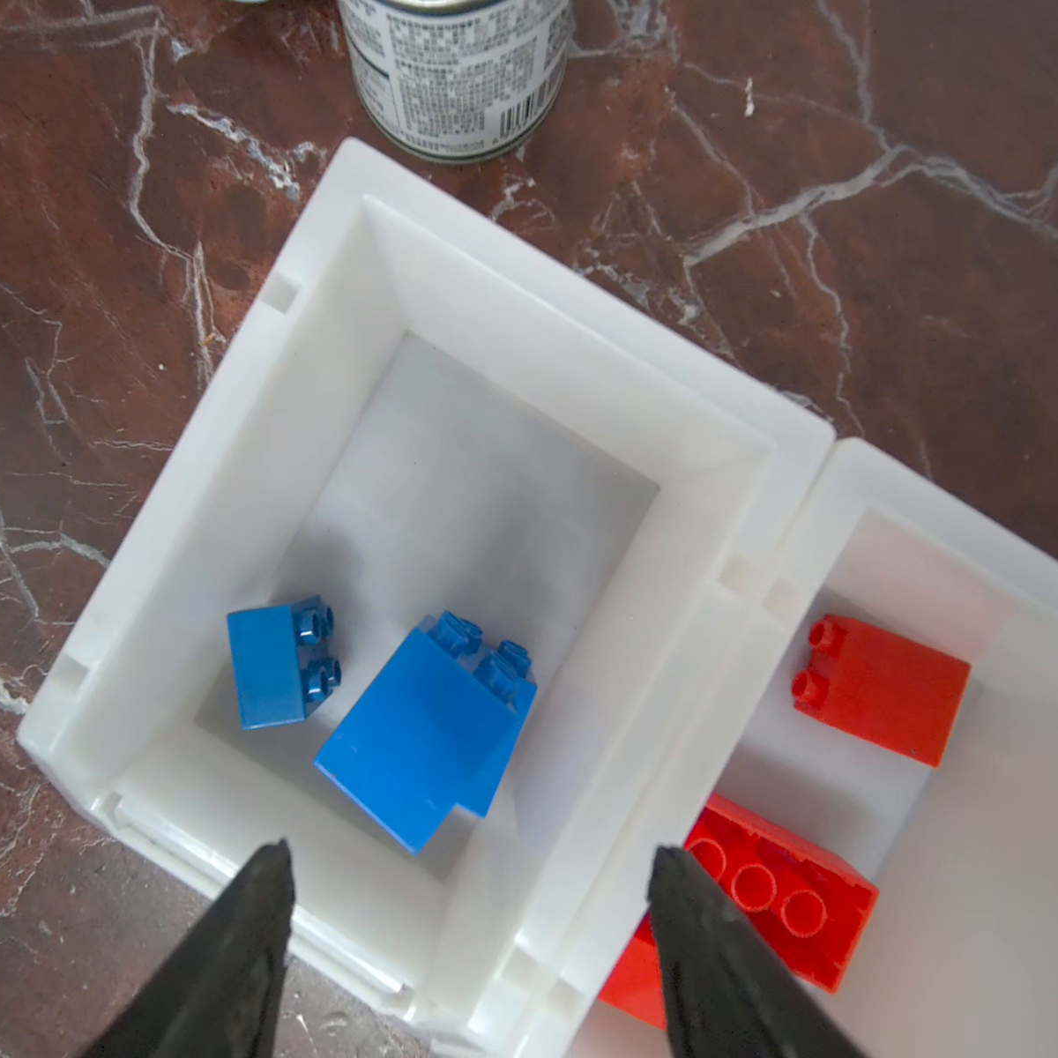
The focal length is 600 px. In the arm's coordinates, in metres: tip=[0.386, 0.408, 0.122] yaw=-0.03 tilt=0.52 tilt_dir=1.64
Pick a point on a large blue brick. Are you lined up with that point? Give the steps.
Large blue brick: at (426, 733)
Where the gripper would land: (467, 775)
Offset right in the image ≈ -0.009 m
Offset up in the image ≈ 0.009 m
Image right, in the arm's axes = (cos(yaw), sin(yaw)) = (cos(-0.03), sin(-0.03)) = (1.000, -0.030)
Image up, in the arm's axes = (-sin(yaw), cos(yaw)) = (0.030, 1.000)
Move = offset right * image right + offset up * image up = -0.009 * (1.000, -0.030) + 0.009 * (0.030, 1.000) = (-0.009, 0.009) m
Target = tip + move = (0.386, 0.408) + (-0.009, 0.009) = (0.377, 0.417) m
Distance to move = sqrt((-0.009)^2 + 0.009^2) = 0.013 m
Lined up (within 0.02 m)? 0.013 < 0.02, so yes
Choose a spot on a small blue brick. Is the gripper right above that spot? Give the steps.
Small blue brick: at (270, 668)
Where the gripper would land: (467, 775)
Offset right in the image ≈ -0.058 m
Offset up in the image ≈ 0.017 m
Image right, in the arm's axes = (cos(yaw), sin(yaw)) = (cos(-0.03), sin(-0.03)) = (1.000, -0.030)
Image up, in the arm's axes = (-sin(yaw), cos(yaw)) = (0.030, 1.000)
Move = offset right * image right + offset up * image up = -0.058 * (1.000, -0.030) + 0.017 * (0.030, 1.000) = (-0.057, 0.019) m
Target = tip + move = (0.386, 0.408) + (-0.057, 0.019) = (0.329, 0.427) m
Distance to move = sqrt((-0.057)^2 + 0.019^2) = 0.060 m
Lined up (within 0.02 m)? 0.060 >= 0.02, so no
